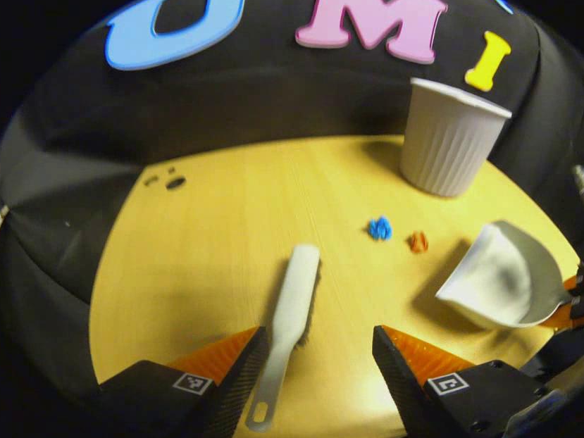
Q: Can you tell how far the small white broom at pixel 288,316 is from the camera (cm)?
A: 22.1 centimetres
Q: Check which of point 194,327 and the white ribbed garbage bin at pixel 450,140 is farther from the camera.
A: The white ribbed garbage bin at pixel 450,140
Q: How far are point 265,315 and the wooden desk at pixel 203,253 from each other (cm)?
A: 15.5 centimetres
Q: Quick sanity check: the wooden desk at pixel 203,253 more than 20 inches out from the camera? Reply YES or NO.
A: NO
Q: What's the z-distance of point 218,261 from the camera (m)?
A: 0.333 metres
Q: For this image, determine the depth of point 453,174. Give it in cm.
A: 35.2 centimetres
